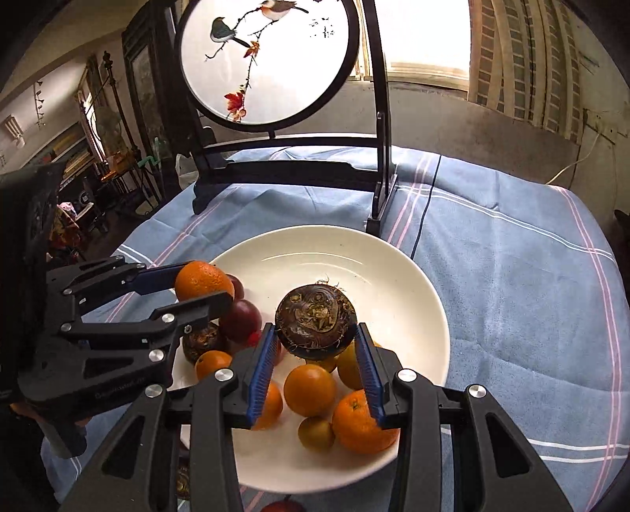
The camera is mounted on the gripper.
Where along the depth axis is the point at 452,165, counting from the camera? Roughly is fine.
Approximately 397 mm.
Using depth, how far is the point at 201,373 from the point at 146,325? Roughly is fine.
Approximately 82 mm.
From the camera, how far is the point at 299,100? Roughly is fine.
Approximately 271 mm.
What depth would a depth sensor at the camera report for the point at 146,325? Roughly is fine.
Approximately 95 mm.
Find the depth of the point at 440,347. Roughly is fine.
Approximately 157 mm.
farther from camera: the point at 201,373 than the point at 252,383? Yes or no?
Yes.
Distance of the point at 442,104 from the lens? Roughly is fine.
Approximately 656 mm.
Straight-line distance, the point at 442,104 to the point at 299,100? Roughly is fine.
Approximately 730 mm.
